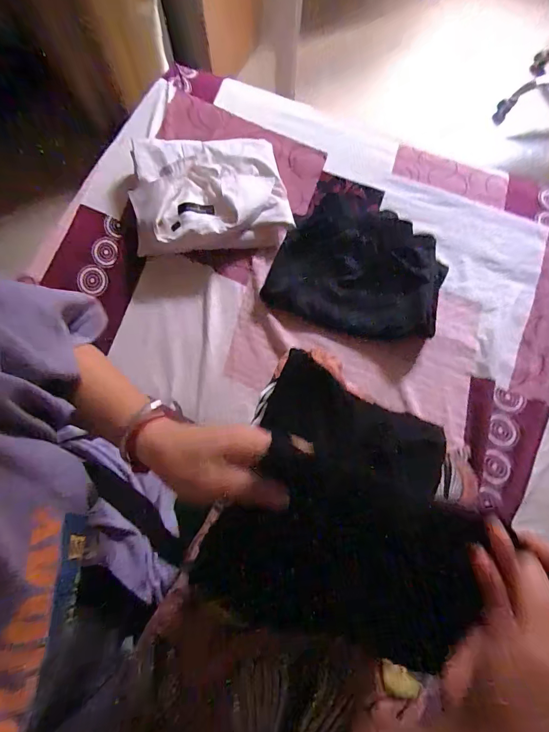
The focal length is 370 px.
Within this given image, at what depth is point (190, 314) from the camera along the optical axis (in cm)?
63.5

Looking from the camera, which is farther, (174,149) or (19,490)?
(174,149)

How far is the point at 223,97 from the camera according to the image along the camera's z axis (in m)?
0.79

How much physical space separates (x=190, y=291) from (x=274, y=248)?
0.544ft

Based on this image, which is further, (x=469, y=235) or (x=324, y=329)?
(x=469, y=235)

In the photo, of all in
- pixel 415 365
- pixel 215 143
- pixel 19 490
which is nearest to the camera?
pixel 19 490

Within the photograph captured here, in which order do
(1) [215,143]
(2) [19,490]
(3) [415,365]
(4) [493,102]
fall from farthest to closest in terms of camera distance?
1. (4) [493,102]
2. (1) [215,143]
3. (3) [415,365]
4. (2) [19,490]

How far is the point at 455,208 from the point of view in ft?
2.31

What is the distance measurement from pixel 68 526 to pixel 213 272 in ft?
1.55

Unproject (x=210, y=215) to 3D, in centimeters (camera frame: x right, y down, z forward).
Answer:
(-10.6, -25.0, 61.3)

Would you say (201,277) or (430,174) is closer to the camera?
(201,277)

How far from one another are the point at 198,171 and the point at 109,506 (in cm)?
54.9

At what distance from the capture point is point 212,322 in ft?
2.07

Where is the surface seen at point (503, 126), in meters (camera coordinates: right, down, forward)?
(1.040, -1.086, 1.676)

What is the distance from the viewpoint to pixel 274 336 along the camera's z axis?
24.21 inches

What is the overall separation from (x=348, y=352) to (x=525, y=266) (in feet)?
1.21

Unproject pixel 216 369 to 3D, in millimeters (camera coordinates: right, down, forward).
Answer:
(-95, 5, 604)

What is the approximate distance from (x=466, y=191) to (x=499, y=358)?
339 millimetres

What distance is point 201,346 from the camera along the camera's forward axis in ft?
2.04

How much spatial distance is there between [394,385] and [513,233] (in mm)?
385

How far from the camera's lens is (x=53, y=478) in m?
0.26

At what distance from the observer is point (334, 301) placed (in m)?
0.63

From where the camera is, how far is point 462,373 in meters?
0.61
